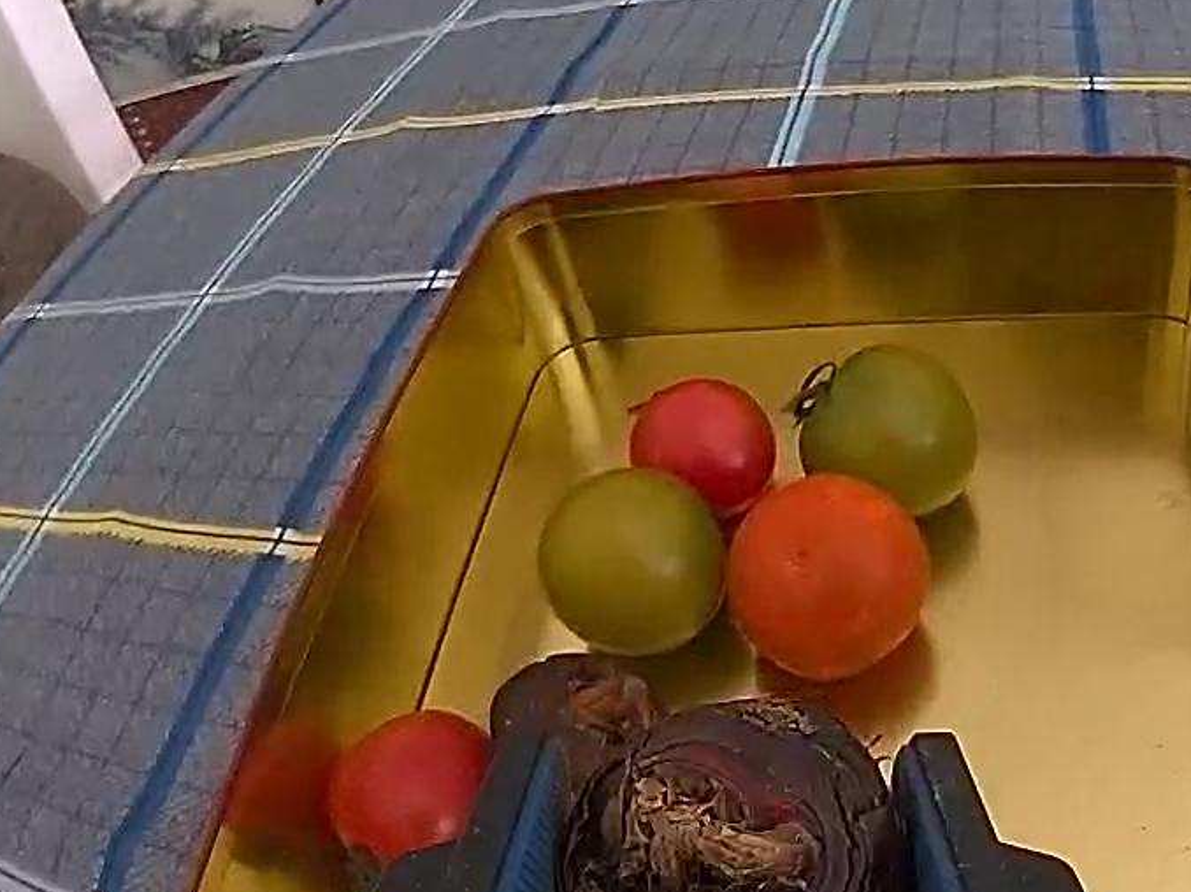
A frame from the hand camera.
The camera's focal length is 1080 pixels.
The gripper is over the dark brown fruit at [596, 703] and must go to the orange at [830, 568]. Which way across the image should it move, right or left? right
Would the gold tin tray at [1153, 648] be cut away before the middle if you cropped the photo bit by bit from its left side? no
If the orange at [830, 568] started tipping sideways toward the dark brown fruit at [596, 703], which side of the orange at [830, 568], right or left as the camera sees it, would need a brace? left
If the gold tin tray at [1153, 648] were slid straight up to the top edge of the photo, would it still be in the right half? yes
